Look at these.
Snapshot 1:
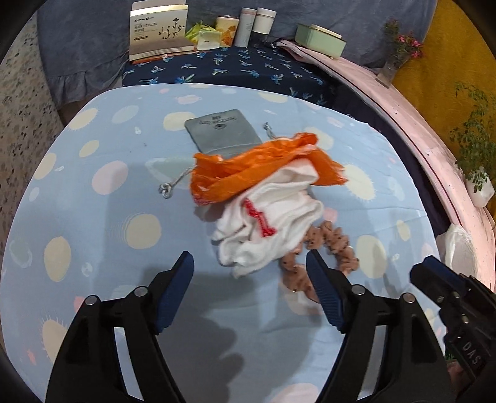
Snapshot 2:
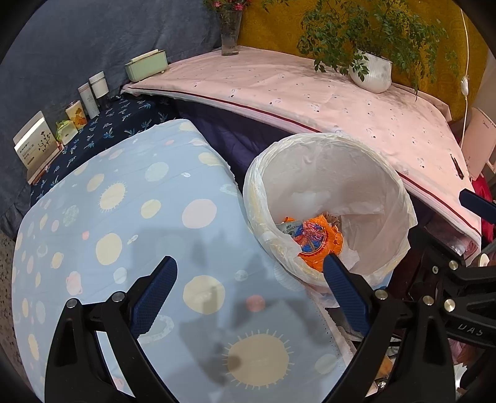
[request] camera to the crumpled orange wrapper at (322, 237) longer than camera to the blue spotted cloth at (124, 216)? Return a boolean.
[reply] True
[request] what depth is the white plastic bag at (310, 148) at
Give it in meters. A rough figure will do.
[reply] 0.31m
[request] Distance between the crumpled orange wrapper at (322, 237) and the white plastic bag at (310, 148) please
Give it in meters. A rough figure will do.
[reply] 0.16m
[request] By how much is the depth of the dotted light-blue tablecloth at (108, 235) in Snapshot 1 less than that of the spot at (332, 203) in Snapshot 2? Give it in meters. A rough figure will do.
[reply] 0.27m
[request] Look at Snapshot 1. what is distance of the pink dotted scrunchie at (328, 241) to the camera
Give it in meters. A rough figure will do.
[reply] 0.17m
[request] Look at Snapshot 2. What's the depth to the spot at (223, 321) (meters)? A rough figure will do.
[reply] 0.17m
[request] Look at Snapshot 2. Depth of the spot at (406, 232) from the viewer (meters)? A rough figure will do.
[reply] 0.19m
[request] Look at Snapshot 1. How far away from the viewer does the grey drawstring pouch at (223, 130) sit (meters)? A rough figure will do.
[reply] 0.21m
